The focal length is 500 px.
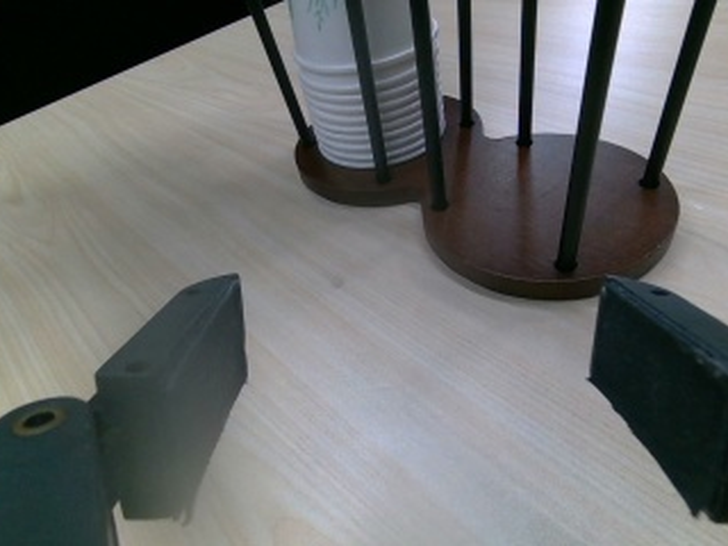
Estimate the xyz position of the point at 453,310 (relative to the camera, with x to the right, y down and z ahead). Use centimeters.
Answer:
(3.5, 1.5, 19.4)

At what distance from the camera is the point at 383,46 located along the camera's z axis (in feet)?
0.719

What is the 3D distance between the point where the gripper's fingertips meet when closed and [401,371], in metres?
0.072

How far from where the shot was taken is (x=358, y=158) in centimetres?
25.3

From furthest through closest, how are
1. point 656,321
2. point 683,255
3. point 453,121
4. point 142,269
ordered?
1. point 453,121
2. point 142,269
3. point 683,255
4. point 656,321

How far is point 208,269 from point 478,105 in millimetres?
193

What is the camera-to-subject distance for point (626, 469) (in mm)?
139

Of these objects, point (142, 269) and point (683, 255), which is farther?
point (142, 269)

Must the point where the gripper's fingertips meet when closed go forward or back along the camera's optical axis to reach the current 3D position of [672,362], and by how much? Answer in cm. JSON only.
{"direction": "back", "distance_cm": 3.7}

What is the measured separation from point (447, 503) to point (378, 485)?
0.83 inches

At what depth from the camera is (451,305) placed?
0.196 meters

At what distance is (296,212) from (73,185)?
173 mm

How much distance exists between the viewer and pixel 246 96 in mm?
384

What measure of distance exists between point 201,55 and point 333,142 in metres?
0.298

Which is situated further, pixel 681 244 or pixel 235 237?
pixel 235 237

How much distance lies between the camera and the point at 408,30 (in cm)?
22.1

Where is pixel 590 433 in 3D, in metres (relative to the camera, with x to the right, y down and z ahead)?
(0.069, 0.049, 0.149)

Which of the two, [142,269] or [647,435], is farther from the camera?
[142,269]

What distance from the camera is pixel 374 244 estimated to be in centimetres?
23.1

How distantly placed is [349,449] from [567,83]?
0.881 feet

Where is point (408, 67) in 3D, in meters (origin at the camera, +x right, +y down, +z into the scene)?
(0.021, -0.096, 0.229)

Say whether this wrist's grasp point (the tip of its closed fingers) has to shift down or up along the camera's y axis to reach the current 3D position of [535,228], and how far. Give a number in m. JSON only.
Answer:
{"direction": "up", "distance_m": 0.025}

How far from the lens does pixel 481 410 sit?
6.35 inches

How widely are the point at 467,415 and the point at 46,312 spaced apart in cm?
20.4

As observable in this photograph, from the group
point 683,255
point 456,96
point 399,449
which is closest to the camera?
point 399,449

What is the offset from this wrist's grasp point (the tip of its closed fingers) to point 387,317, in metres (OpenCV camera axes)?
(-0.002, 0.011, 0.086)

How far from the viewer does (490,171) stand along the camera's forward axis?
23.8 centimetres
